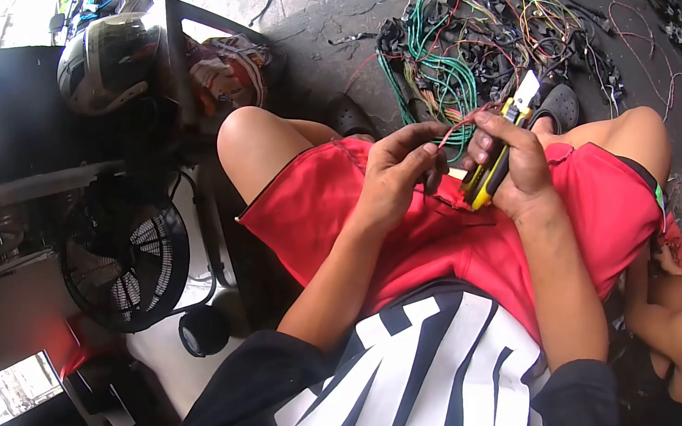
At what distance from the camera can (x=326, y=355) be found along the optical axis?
0.30m

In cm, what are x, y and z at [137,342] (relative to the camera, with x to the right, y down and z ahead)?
(-156.1, 100.3, 166.2)

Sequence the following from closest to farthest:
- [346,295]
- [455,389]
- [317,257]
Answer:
[455,389] < [346,295] < [317,257]

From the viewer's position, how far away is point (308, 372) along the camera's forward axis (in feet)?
0.90

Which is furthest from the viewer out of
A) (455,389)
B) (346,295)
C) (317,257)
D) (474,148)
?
(317,257)

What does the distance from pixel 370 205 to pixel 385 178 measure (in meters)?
0.03

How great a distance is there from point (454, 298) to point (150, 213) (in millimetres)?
1142

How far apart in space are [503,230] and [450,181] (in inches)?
4.03

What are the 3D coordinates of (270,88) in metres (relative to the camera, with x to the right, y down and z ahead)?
(-0.250, -0.460, 0.968)

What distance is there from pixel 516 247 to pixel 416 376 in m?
0.20

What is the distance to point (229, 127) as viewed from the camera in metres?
0.36

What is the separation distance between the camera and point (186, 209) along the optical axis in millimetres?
1063

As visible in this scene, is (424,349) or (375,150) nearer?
(424,349)

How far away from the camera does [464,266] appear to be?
28.1 cm

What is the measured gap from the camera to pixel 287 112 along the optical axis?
95.1cm

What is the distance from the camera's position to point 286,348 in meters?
0.31

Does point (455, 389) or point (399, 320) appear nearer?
point (455, 389)

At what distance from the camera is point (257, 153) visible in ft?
1.12

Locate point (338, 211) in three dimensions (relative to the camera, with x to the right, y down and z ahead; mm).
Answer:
(-3, -2, 343)

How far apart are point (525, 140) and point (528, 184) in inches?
1.58

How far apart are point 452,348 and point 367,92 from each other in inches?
30.33

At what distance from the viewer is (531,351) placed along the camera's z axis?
0.23 meters

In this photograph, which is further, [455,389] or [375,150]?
[375,150]
